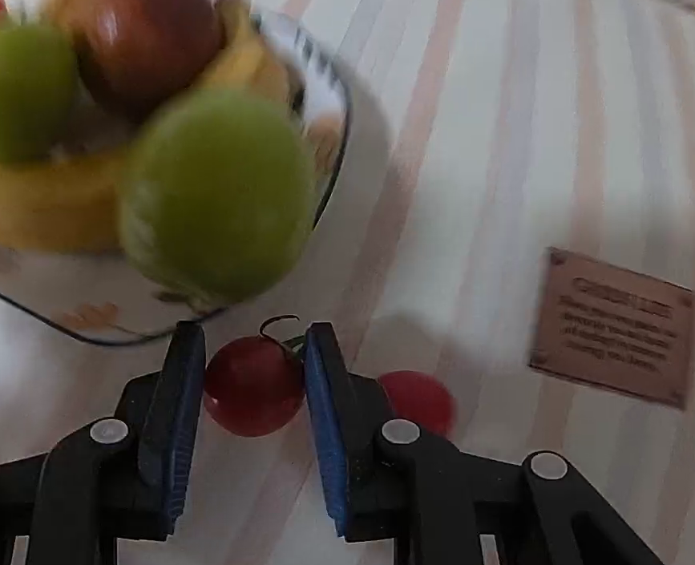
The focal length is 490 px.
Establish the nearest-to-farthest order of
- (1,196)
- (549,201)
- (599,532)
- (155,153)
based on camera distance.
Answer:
(599,532), (155,153), (1,196), (549,201)

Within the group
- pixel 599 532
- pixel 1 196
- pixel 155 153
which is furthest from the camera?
pixel 1 196

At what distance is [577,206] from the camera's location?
188mm

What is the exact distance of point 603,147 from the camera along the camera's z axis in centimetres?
19.9

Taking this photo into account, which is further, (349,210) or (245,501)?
(349,210)

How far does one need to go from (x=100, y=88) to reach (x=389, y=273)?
12.7 cm

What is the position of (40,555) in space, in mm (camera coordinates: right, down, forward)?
(-36, 37, 47)

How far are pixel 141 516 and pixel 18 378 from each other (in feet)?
0.459

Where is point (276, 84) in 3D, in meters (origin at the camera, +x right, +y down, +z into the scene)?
(-0.024, -0.071, 0.168)

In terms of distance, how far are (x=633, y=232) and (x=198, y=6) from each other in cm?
19.7

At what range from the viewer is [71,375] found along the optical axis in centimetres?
16.5

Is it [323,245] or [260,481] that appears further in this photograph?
[323,245]

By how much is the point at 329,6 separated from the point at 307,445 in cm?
21.3

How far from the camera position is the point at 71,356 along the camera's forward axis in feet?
0.549

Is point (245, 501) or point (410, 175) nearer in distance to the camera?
point (245, 501)

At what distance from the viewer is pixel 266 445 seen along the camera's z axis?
15.8 cm

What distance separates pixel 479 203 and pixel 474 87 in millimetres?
62

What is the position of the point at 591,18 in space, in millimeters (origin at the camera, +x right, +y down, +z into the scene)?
(149, -141, 231)

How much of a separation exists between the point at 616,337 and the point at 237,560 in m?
0.153

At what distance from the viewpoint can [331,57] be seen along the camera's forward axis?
220mm

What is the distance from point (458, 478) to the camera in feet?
0.240

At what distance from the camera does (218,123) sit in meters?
0.115

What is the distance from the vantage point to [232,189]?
11.3cm
